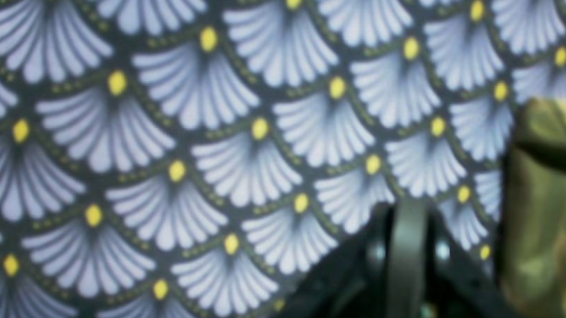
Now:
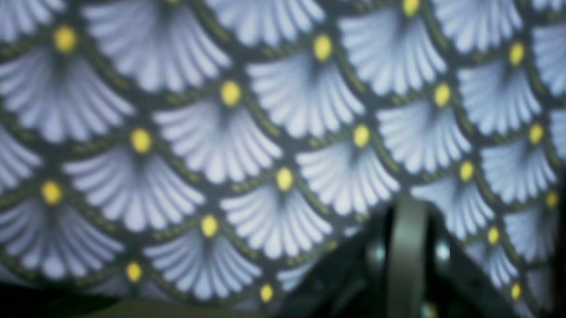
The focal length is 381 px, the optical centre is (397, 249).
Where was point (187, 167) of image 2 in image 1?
[141, 239]
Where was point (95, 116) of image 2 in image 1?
[55, 199]
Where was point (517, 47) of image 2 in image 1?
[438, 123]
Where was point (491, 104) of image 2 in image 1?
[418, 172]
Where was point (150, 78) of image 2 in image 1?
[104, 165]
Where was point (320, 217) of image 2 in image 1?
[266, 277]
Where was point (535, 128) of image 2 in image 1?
[461, 190]
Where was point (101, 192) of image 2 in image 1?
[61, 264]
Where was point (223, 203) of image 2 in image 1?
[175, 269]
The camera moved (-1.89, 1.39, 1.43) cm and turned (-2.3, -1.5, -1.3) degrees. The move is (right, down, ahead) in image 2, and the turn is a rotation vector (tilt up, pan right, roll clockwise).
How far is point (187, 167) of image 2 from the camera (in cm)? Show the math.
In image 1: (141, 239)
Lens distortion: small
Corrected for the turn = (141, 239) rotated by (2.3, 1.5, 1.3) degrees = (155, 218)
Disparity in y = 218 - 167 = 51 px
Pixels from centre = 218 - 249 = -31 px
Depth = (focal length * move down - pixels from centre * move ahead) / disparity = (381 * 1.39 - (-31) * 1.43) / 51 = (529.59 - (-44.33)) / 51 = 573.92 / 51 = 11.3 cm
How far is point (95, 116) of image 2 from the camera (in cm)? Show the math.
In image 1: (55, 199)
Lens distortion: small
Corrected for the turn = (55, 199) rotated by (2.3, 1.5, 1.3) degrees = (72, 177)
Disparity in y = 177 - 116 = 61 px
Pixels from centre = 177 - 249 = -72 px
Depth = (focal length * move down - pixels from centre * move ahead) / disparity = (381 * 1.39 - (-72) * 1.43) / 61 = (529.59 - (-102.96)) / 61 = 632.55 / 61 = 10.4 cm
